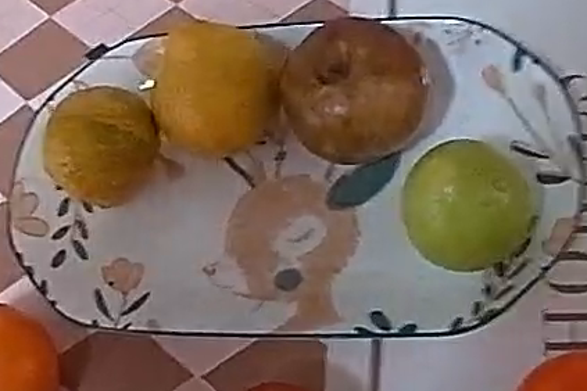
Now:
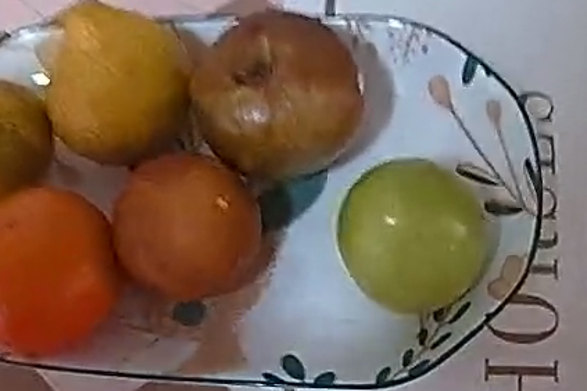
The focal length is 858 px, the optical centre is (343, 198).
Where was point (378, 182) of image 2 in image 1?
[436, 161]
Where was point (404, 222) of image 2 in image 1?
[459, 196]
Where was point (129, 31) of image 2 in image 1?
[220, 39]
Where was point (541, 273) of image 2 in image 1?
out of view
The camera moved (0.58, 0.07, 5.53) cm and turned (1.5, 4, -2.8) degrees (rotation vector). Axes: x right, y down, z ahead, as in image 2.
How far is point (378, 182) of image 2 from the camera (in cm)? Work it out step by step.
Same point in image 1: (436, 161)
Lens distortion: small
Corrected for the turn = (436, 161) rotated by (-1.5, -4, 2.8) degrees = (377, 187)
Shift in y = 187 - 182 = 5 px, too small to triangulate
Depth ≈ 28.6 cm
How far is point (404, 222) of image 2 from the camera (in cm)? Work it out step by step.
Same point in image 1: (459, 196)
Lens distortion: small
Corrected for the turn = (459, 196) rotated by (-1.5, -4, 2.8) degrees = (398, 223)
Shift in x = 398 - 404 = -6 px, too small to triangulate
Depth ≈ 27.9 cm
